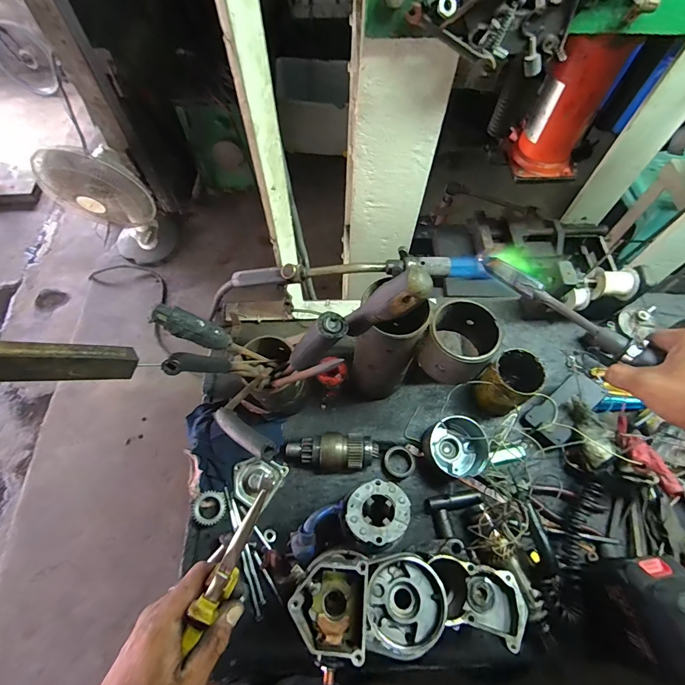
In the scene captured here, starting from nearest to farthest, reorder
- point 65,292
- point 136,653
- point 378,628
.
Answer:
point 136,653, point 378,628, point 65,292

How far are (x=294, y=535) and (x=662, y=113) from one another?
1.183 meters

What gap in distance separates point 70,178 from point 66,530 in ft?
4.184

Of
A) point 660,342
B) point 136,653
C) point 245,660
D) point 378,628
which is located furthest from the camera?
point 245,660

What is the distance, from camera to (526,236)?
971mm

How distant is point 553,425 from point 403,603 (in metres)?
0.366

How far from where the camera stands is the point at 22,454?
173.7 centimetres

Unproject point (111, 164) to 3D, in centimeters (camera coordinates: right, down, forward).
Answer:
(-96.1, -74.0, 156.9)

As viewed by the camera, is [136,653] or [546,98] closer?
[136,653]

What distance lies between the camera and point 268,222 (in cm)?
46.7

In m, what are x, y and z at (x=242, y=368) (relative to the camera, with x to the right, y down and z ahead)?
(-0.123, 0.032, 0.462)

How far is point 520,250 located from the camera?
95.5 cm

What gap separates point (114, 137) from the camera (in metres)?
1.646

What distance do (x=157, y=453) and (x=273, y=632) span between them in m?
1.115

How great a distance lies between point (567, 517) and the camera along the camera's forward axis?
1.881ft

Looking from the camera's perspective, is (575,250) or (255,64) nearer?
(255,64)

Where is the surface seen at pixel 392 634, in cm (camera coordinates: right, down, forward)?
(5.5, 32.6, 42.0)

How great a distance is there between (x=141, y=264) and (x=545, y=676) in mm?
2292

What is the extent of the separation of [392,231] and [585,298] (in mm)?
369

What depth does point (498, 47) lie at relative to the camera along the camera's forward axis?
44.2 centimetres

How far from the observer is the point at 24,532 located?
1.326 meters

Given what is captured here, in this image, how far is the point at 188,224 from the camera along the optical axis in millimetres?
2018

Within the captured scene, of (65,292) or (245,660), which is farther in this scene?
(65,292)
